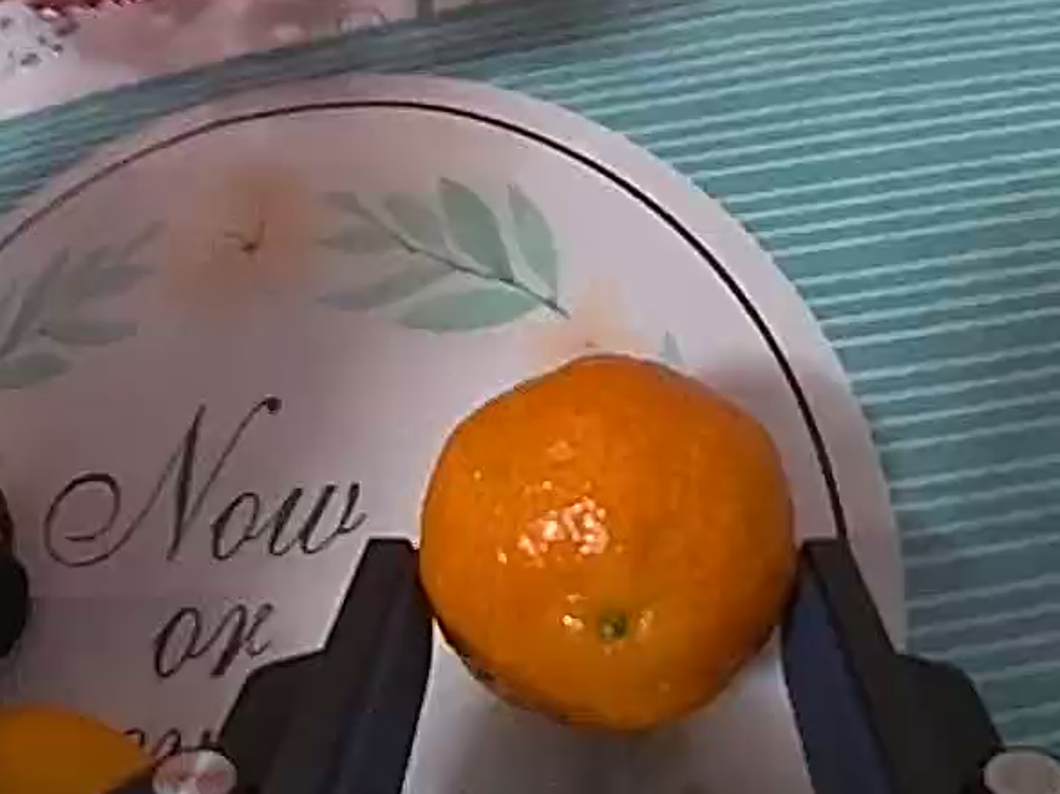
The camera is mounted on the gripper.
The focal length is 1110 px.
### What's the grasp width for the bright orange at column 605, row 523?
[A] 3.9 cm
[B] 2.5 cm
[A] 3.9 cm

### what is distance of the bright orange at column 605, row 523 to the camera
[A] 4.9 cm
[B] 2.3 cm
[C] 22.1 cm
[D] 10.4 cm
[D] 10.4 cm

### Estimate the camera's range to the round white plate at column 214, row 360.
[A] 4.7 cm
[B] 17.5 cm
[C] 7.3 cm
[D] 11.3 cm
[B] 17.5 cm

